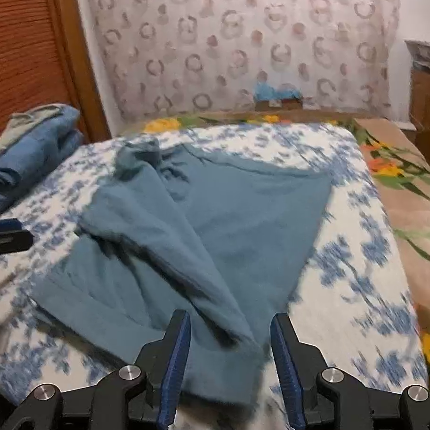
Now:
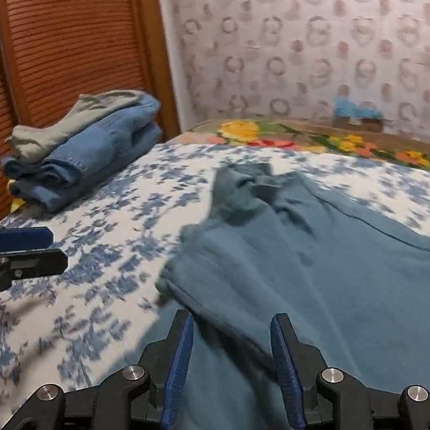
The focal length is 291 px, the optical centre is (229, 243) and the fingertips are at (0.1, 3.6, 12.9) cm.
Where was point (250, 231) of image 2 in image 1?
[135, 183]
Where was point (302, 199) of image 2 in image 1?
[186, 161]
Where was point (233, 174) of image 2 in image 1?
[127, 150]
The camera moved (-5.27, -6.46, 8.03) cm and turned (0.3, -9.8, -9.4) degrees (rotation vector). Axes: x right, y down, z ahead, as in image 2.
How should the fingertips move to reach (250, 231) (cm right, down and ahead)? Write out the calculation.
Same point in image 1: (135, 183)
Lens distortion: too large to triangulate
Depth ≈ 22.0 cm
Right of the camera = (x - centre x) * depth / focal length = (250 - 229) * 22.0 / 291 = 1.6 cm
Down from the camera = (y - centre y) * depth / focal length = (231 - 243) * 22.0 / 291 = -0.9 cm
From the fingertips = (right, down, depth) - fingertips = (1.6, -0.9, 22.0) - (0.1, 3.6, 12.9) = (1.5, -4.5, 9.1) cm
Between the fingers? no
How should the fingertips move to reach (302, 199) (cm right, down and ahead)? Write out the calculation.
Same point in image 1: (186, 161)
Lens distortion: too large to triangulate
Depth ≈ 29.4 cm
Right of the camera ≈ 7.7 cm
Down from the camera ≈ -4.5 cm
From the fingertips = (right, down, depth) - fingertips = (7.7, -4.5, 29.4) - (0.1, 3.6, 12.9) = (7.6, -8.1, 16.5) cm
Between the fingers? no
